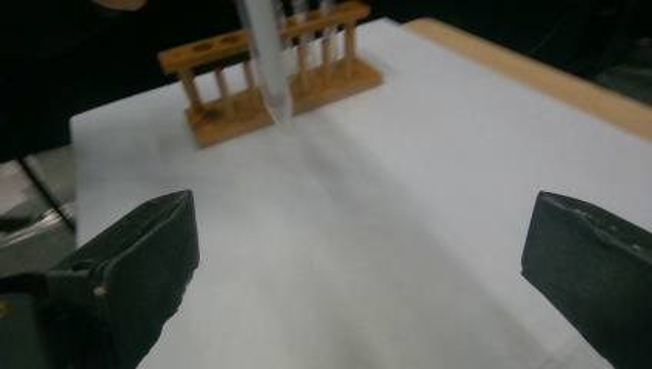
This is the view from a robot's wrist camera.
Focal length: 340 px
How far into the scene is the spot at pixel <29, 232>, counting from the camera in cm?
113.4 centimeters
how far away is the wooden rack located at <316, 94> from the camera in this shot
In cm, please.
39.6 centimeters
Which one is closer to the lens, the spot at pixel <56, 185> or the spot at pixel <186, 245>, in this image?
the spot at pixel <186, 245>
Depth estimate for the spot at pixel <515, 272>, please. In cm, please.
23.7 centimeters
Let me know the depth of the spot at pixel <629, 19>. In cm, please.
125.3 centimeters
